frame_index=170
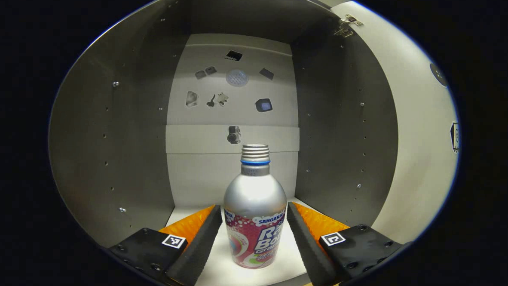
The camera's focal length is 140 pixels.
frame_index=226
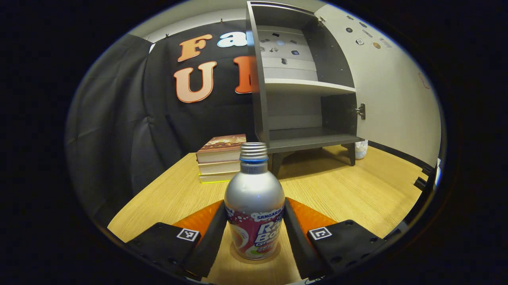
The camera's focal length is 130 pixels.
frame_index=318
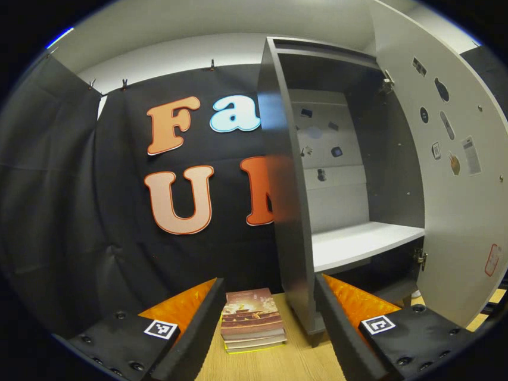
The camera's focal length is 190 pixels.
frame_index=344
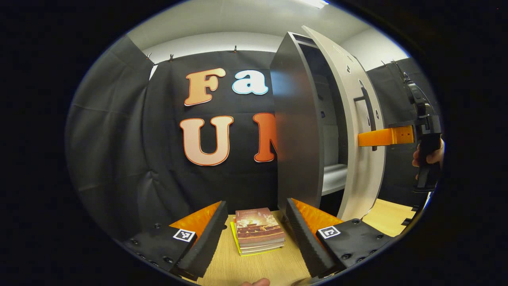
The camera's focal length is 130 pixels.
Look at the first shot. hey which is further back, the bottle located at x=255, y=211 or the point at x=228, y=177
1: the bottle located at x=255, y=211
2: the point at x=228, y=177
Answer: 2
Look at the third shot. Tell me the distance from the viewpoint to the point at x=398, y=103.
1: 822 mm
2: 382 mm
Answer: 2
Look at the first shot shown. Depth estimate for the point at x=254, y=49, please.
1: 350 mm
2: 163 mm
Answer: 1
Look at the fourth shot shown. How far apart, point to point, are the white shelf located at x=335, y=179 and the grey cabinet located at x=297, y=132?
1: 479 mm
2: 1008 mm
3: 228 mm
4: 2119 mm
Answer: 3
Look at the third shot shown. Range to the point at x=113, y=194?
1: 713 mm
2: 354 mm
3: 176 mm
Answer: 1
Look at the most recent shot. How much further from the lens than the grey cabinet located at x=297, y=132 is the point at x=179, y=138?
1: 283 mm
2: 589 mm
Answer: 1
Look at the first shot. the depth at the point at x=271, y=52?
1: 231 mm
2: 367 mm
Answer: 2
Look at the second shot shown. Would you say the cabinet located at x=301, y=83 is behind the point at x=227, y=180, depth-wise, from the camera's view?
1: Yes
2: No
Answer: 2
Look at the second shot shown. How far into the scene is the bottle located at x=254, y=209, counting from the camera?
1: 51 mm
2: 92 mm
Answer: 2
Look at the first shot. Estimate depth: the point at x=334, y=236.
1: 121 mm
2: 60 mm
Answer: 2
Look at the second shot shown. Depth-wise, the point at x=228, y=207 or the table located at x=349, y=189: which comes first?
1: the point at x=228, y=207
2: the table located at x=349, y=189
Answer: 1
